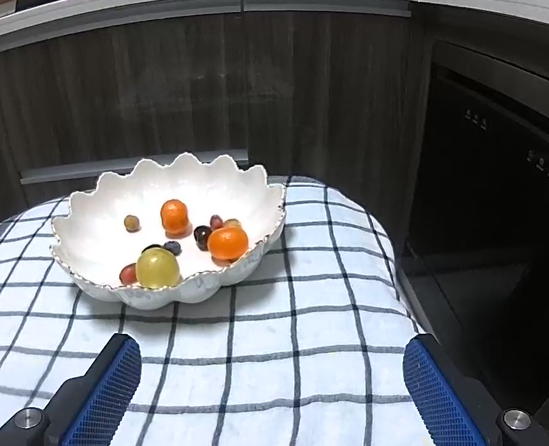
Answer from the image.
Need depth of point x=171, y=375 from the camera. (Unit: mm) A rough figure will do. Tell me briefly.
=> 324mm, roughly.
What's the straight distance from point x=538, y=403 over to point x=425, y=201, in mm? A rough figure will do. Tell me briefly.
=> My estimate is 526mm.
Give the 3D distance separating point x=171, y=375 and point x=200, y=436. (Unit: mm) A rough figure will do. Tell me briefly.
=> I get 71mm.
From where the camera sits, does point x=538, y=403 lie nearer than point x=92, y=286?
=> no
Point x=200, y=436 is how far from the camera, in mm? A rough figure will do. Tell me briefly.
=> Approximately 270mm.
